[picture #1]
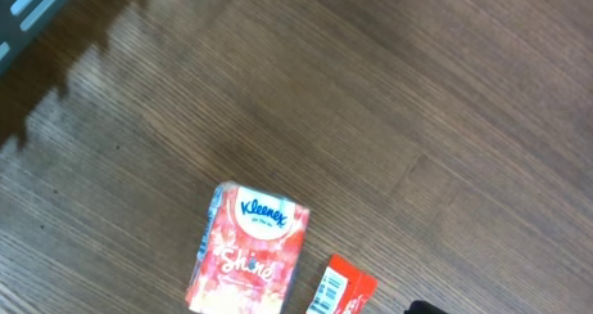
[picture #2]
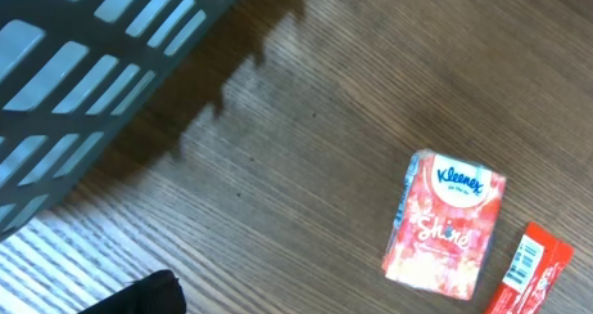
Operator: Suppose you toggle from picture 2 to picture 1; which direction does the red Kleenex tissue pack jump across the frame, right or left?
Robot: left
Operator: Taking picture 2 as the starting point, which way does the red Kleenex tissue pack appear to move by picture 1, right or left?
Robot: left
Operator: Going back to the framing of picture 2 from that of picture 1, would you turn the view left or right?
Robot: left
